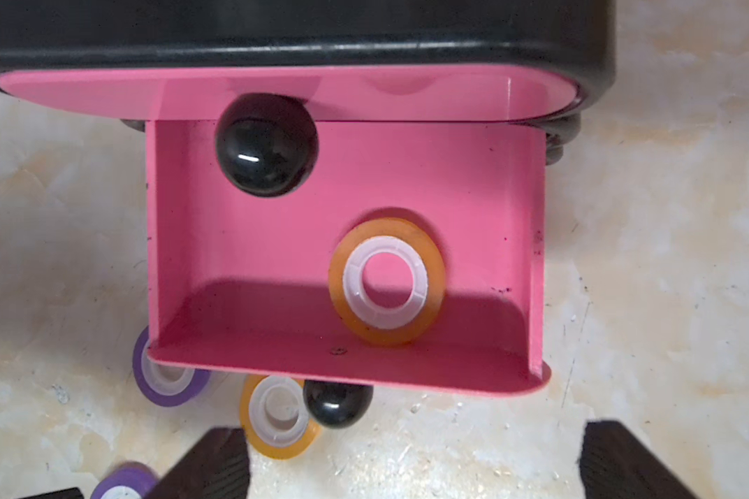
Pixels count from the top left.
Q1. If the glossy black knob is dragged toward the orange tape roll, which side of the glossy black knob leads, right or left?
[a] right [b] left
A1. a

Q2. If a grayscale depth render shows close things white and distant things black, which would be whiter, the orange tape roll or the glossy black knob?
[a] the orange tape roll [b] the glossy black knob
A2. b

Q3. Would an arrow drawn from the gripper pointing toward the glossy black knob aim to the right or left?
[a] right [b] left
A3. b

